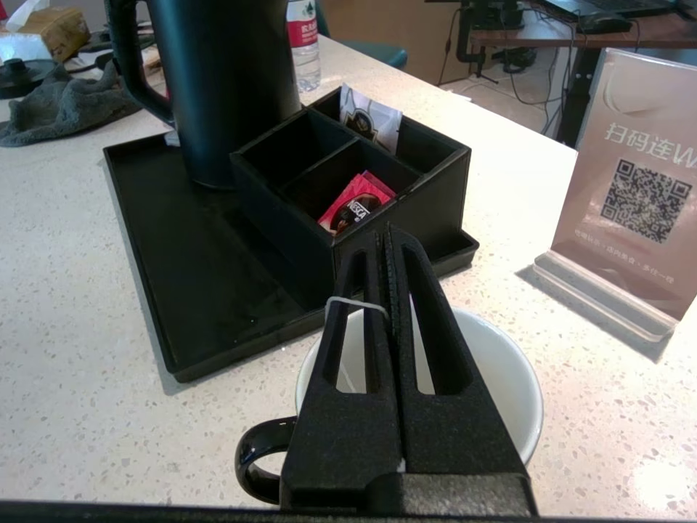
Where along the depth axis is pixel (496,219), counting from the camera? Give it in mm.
Roughly 410 millimetres.
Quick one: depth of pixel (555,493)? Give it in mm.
Approximately 233 millimetres.
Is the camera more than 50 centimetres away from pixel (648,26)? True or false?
True
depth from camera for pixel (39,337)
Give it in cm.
That's 33.1 centimetres.
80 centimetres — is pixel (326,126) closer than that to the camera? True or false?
True
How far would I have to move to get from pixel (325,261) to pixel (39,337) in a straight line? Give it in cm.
I get 21.6 centimetres.
